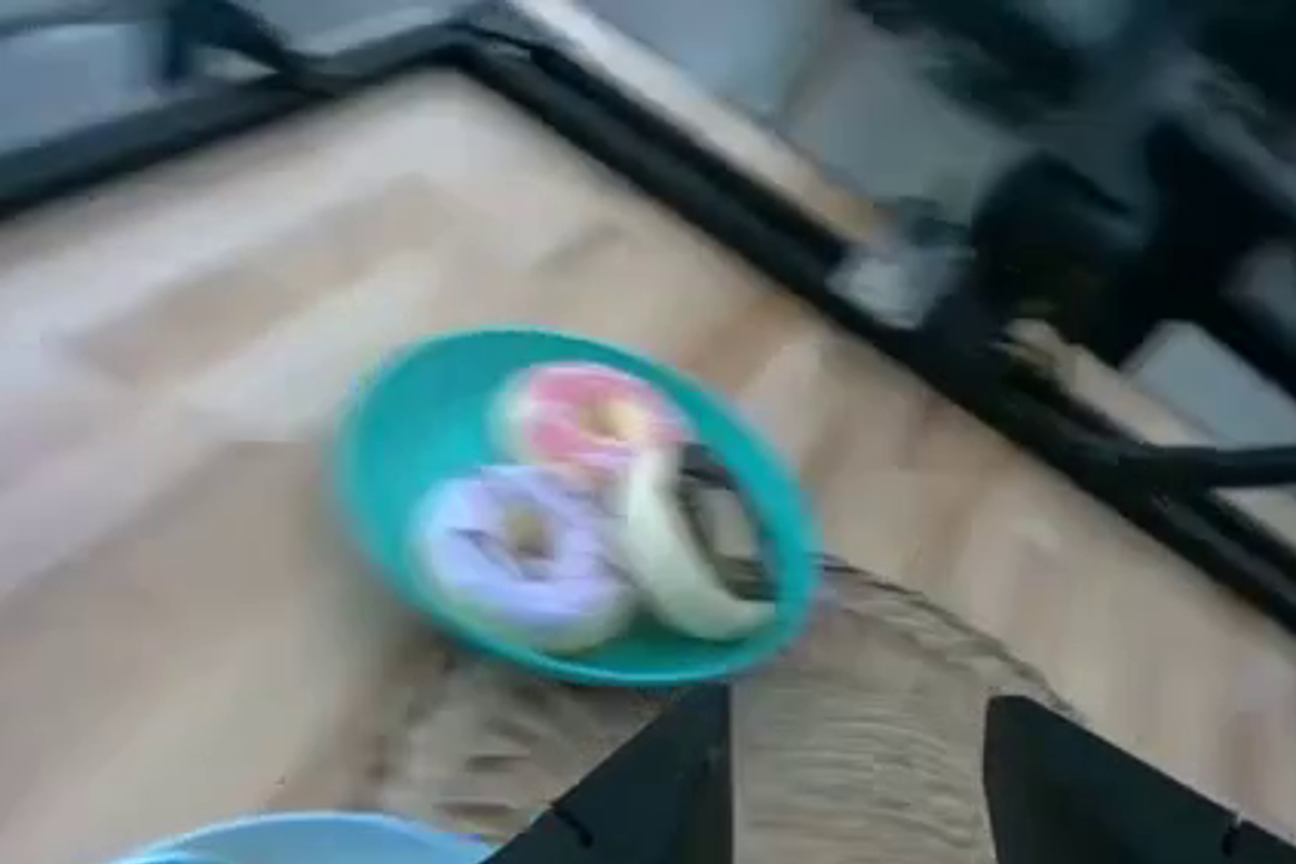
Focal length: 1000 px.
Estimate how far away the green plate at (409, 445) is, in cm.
38.2
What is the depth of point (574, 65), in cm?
62.4
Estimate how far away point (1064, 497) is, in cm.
61.2
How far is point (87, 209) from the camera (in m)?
0.400
